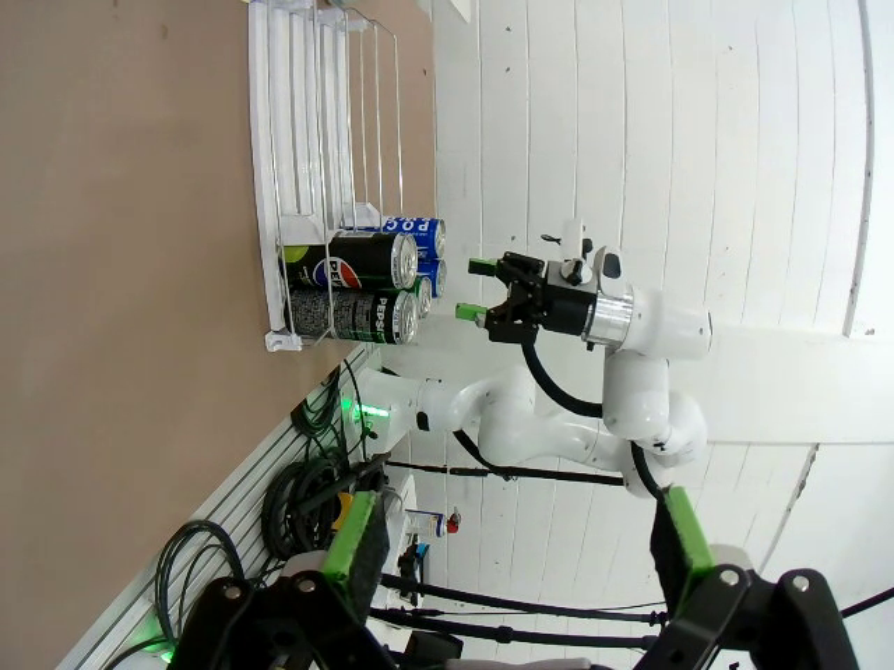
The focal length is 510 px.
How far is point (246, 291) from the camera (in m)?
0.468
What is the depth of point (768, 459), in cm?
193.9
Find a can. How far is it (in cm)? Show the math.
Location: (365, 258)
Endpoints: (284, 259), (416, 259)
Size in the image = 416 − 284 = 132 px
Actual size ≈ 13.4 cm
Distance = focal length × actual size ÷ size in the image = 510 × 13.4 ÷ 132 = 51.8 cm
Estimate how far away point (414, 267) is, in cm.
50.2
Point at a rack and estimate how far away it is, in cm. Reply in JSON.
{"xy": [324, 70], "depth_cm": 54.1}
